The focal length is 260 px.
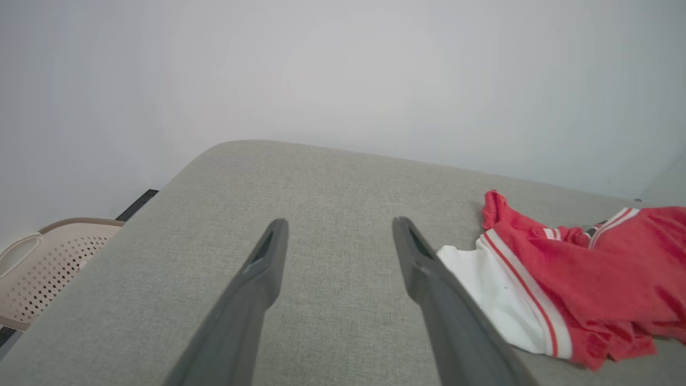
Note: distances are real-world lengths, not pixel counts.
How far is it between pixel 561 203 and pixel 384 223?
268mm

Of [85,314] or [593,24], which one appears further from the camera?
[593,24]

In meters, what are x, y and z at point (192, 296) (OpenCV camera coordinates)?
(-0.132, 0.099, 0.233)

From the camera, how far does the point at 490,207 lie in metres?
0.321

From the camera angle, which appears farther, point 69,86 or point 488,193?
point 69,86

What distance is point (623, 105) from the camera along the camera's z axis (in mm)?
489

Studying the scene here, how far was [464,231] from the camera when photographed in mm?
307

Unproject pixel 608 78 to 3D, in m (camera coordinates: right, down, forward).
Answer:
(0.502, -0.203, 0.464)

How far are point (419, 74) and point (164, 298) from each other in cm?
51.5

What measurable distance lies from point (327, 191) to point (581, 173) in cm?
62.2

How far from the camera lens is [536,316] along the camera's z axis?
0.701 ft

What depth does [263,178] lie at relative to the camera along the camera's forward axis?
37.6 cm

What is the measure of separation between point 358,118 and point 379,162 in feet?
0.571

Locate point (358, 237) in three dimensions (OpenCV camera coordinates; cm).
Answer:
(1.9, 5.6, 29.0)

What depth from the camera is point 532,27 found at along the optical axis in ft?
1.417

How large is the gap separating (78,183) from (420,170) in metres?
0.762

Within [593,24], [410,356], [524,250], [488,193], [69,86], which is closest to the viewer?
[410,356]

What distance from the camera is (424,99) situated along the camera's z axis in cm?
52.6

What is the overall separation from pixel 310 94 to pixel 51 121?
1.751 ft

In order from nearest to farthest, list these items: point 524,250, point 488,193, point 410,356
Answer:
point 410,356 → point 524,250 → point 488,193

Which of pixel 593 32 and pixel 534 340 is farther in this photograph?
pixel 593 32

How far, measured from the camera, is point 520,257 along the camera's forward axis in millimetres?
259

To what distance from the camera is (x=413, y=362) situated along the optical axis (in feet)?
0.655
